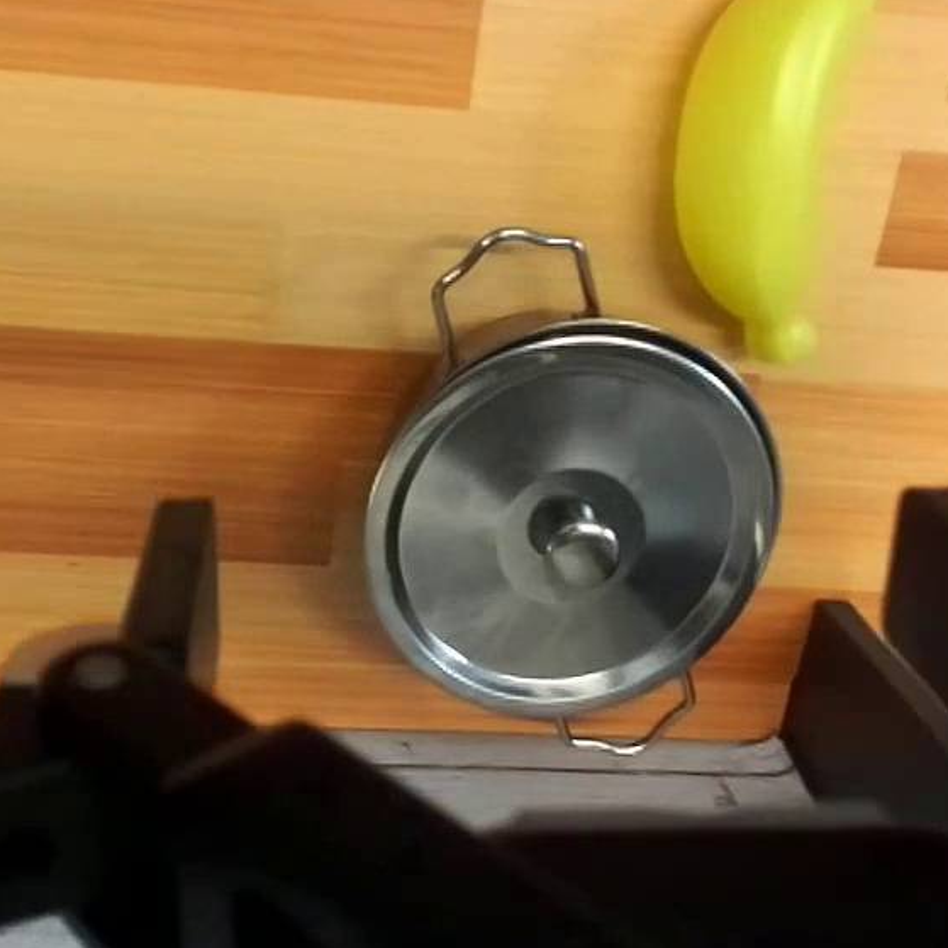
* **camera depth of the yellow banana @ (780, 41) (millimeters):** 272
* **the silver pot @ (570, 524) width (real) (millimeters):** 98
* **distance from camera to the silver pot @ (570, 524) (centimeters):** 31.3
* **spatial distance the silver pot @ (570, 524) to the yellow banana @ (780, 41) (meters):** 0.123
